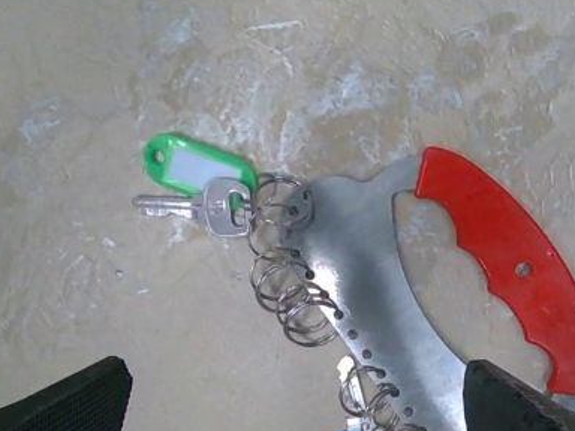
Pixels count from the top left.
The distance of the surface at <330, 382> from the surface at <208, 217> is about 8.6 centimetres.
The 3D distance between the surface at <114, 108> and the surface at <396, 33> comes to 11.8 centimetres.
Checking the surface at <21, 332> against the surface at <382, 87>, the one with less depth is the surface at <382, 87>.
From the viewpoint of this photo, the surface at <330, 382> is 24.4 centimetres away.
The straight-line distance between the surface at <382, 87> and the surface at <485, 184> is 5.4 centimetres.
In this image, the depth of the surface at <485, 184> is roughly 21.8 centimetres.
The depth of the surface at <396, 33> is 22.4 centimetres.
